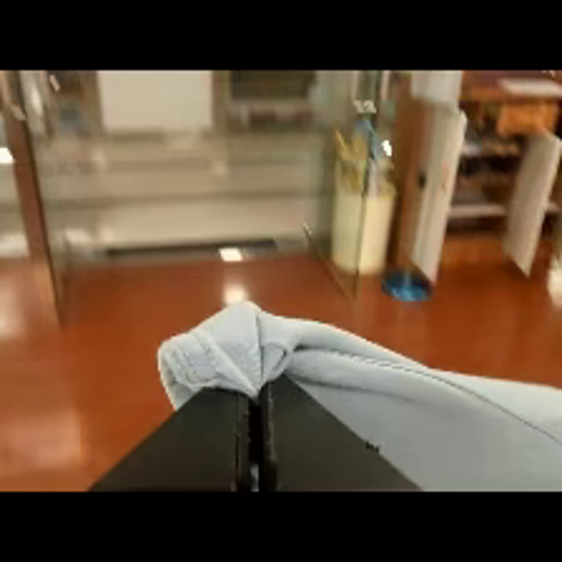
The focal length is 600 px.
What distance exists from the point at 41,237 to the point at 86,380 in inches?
31.54

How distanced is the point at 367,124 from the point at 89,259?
1.738 meters

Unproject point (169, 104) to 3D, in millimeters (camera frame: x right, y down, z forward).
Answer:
(-493, -997, 3212)

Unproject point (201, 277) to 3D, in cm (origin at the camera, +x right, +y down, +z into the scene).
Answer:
(-34.5, -7.9, 347.5)

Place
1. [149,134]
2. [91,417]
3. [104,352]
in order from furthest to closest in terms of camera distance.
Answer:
[149,134] → [104,352] → [91,417]

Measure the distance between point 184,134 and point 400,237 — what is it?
1.356m

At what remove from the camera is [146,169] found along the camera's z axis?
132.74 inches

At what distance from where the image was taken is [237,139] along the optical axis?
3398mm

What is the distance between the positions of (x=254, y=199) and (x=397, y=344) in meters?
1.254

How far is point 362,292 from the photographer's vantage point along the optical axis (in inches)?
134.19

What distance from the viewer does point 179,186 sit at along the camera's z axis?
3467 millimetres

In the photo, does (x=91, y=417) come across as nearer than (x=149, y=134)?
Yes

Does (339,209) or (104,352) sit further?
(339,209)

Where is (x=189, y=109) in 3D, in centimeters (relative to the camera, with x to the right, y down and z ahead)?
(-39.0, -98.2, 325.0)

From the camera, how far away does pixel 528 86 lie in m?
3.070

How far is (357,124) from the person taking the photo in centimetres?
317.7

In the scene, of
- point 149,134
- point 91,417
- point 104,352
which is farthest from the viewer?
point 149,134

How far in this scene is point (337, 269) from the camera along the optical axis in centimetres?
359.8

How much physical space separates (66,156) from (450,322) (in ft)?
7.254

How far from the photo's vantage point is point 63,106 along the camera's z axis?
3.072 m

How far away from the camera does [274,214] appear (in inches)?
144.58

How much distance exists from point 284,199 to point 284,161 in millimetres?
234
